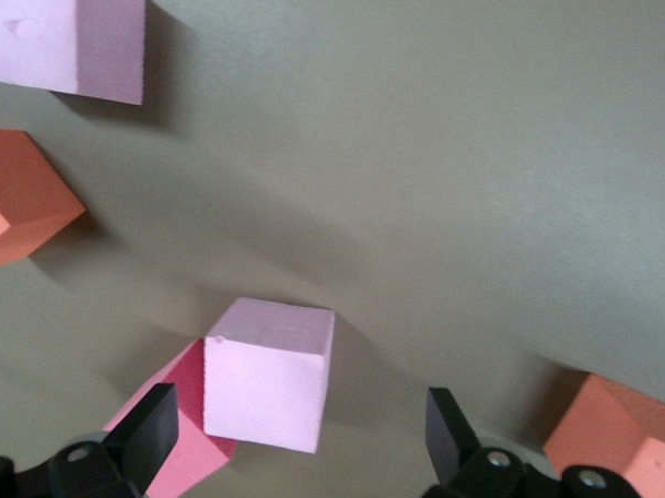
In the comparison between the surface at <97, 473> and the surface at <224, 37>, the closer to the camera is the surface at <97, 473>.
The camera depth at the surface at <394, 105> is 23.7 cm.
The surface at <317, 340> appears at a camera distance of 23.1 cm.
The camera sees the surface at <72, 130> at a depth of 26.0 cm.
Comparing the surface at <109, 255> with the surface at <550, 182>, the nearer to the camera is the surface at <550, 182>.
